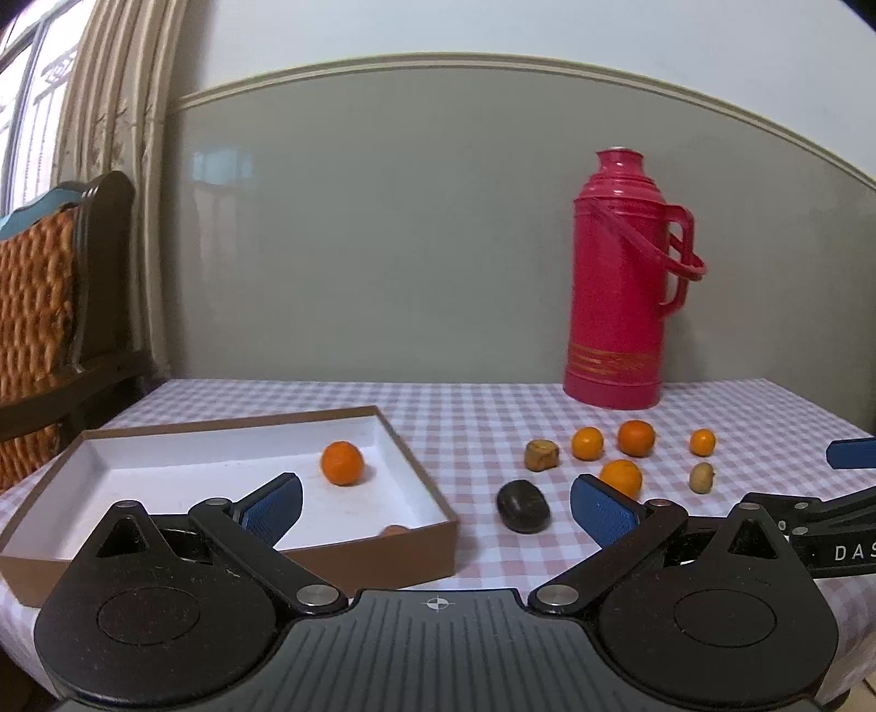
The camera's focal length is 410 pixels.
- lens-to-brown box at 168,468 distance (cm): 34
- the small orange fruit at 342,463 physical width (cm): 4
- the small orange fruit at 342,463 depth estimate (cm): 33
